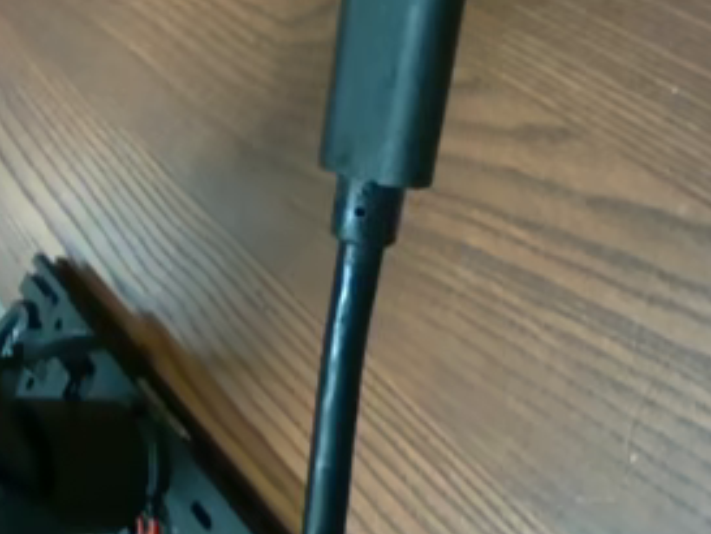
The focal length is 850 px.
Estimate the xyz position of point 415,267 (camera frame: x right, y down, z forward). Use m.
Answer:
(0.024, 0.000, 0.348)

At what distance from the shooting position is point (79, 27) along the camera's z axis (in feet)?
1.74

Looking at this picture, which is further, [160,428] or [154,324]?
[154,324]

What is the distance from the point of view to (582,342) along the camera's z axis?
30.0 centimetres

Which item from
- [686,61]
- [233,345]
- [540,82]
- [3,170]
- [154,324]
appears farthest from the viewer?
[3,170]

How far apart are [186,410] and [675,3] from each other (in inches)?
10.91

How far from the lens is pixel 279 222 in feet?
1.31

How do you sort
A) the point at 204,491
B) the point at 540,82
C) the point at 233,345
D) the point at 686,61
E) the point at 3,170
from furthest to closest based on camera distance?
the point at 3,170 > the point at 233,345 > the point at 204,491 > the point at 540,82 > the point at 686,61

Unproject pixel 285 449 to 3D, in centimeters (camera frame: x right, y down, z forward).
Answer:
(-3.2, 8.2, 37.5)

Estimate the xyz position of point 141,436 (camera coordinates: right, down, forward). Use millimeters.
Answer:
(-96, 76, 374)

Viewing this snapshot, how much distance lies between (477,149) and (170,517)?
207 millimetres

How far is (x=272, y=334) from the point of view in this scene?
1.281ft

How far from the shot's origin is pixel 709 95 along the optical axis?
288 millimetres

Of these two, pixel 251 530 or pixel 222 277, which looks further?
pixel 222 277

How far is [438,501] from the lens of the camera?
12.77 inches

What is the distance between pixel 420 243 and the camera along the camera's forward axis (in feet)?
1.14

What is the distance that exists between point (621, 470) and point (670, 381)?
34 millimetres

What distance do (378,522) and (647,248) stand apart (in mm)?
150

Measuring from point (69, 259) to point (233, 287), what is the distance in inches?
5.61

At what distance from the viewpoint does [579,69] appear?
31.8cm

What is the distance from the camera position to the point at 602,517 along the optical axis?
0.29m

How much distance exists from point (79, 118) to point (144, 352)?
0.537 feet

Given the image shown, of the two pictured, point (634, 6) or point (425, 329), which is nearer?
point (634, 6)
